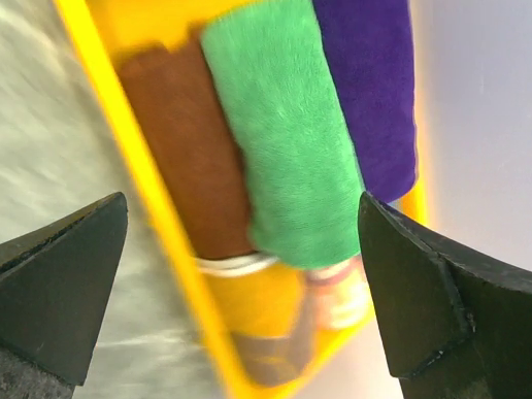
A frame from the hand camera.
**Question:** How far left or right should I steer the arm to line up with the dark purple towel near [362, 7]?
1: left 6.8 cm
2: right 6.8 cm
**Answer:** 2

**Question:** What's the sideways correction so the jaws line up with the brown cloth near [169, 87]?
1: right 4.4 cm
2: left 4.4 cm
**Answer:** 2

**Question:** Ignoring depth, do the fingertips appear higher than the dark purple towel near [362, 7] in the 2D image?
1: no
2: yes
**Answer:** 1

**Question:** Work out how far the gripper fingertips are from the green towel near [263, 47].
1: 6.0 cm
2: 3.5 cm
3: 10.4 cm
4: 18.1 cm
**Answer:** 3

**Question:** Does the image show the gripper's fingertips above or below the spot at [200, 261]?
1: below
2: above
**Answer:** 2

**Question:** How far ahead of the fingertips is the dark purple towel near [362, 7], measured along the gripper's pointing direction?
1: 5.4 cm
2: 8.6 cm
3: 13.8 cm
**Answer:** 3

